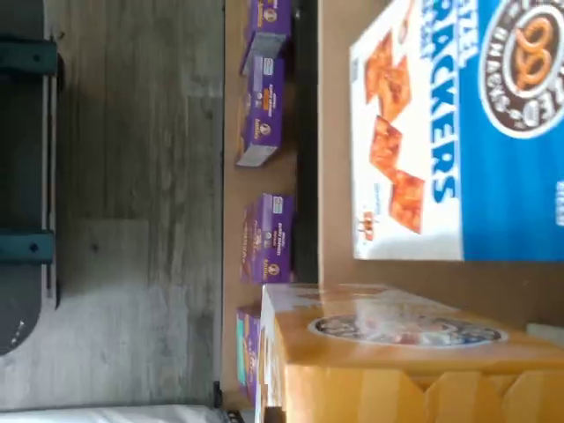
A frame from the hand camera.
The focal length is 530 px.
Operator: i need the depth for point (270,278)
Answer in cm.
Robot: Around 78.6 centimeters.
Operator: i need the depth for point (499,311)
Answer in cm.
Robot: Around 36.6 centimeters.
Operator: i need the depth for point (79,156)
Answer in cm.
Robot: Around 100.7 centimeters.
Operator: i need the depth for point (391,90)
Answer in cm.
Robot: Around 28.6 centimeters.
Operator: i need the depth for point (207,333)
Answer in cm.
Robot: Around 103.0 centimeters.
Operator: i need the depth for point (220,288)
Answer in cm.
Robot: Around 104.3 centimeters.
